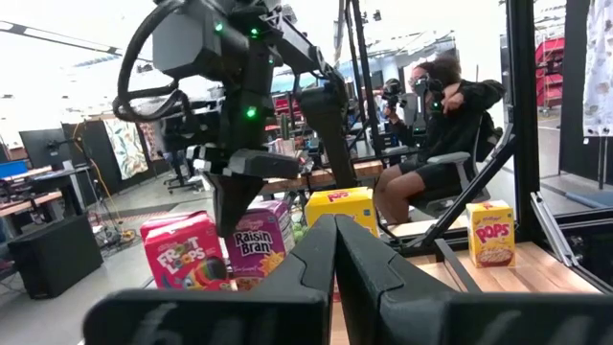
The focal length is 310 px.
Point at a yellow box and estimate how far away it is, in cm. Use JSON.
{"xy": [490, 215], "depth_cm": 58.3}
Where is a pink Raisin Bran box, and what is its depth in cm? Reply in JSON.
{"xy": [261, 243], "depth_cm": 35.5}
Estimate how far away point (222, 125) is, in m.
0.31
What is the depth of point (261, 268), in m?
0.36
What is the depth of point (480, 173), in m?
0.65
